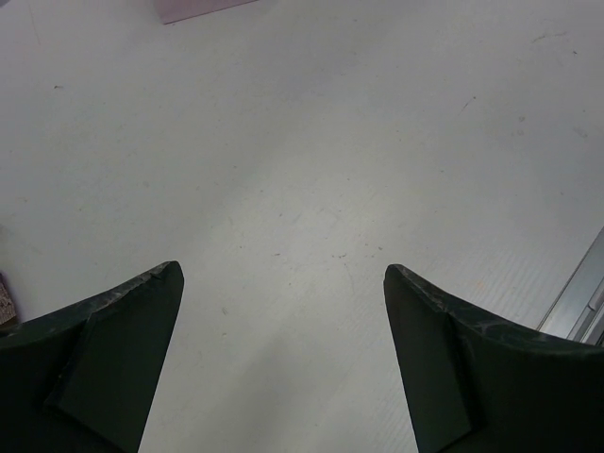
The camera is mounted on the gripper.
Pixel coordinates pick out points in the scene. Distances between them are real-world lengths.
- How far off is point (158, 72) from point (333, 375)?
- ~0.367 m
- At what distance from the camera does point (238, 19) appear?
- ~0.430 m
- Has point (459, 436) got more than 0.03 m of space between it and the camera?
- Yes
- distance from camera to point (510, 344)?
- ~0.068 m
